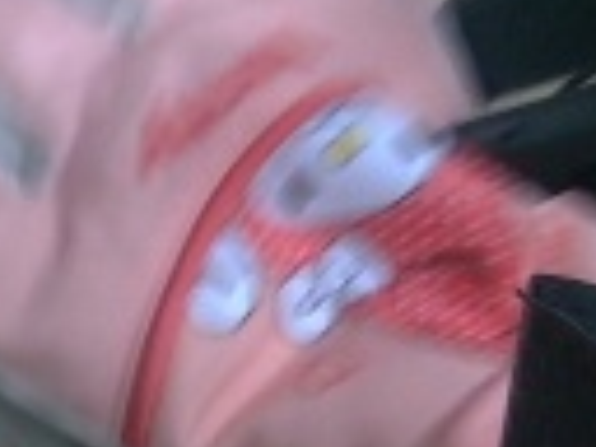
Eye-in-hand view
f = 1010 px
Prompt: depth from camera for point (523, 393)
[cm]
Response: 9.8

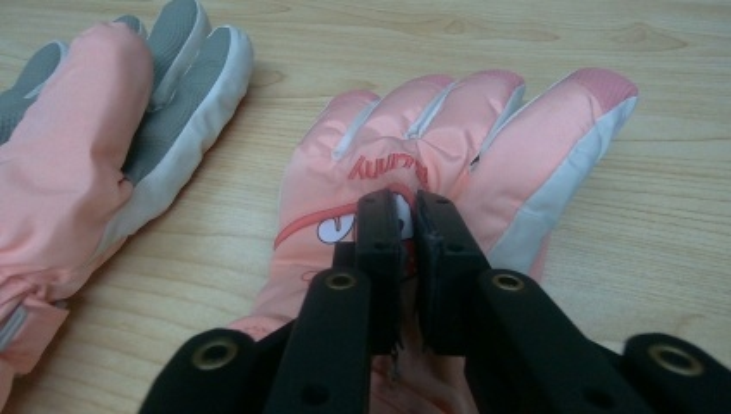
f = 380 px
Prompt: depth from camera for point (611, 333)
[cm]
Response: 12.8

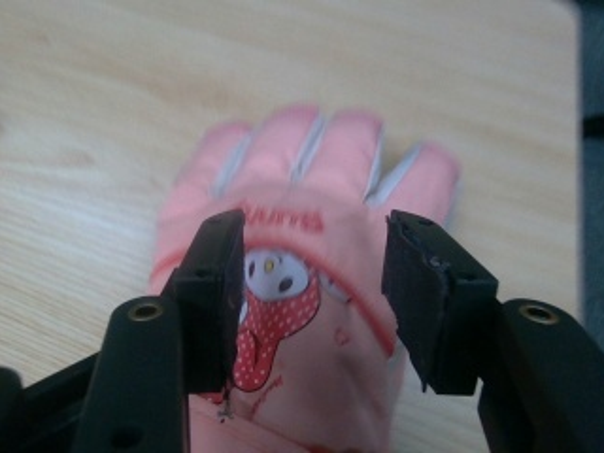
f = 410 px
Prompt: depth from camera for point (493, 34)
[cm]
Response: 26.7

